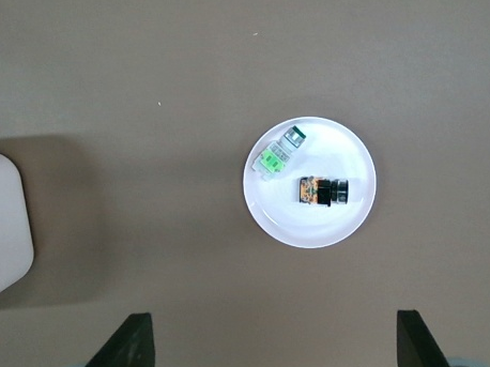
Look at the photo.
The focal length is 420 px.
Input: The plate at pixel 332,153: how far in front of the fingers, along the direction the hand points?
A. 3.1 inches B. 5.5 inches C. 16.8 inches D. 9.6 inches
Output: C.
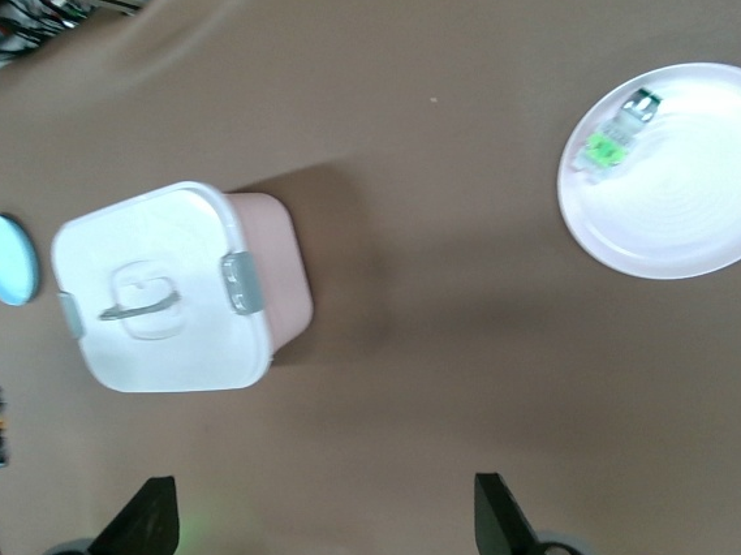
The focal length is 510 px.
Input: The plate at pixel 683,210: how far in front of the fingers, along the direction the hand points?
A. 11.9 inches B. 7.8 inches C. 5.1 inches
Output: A.
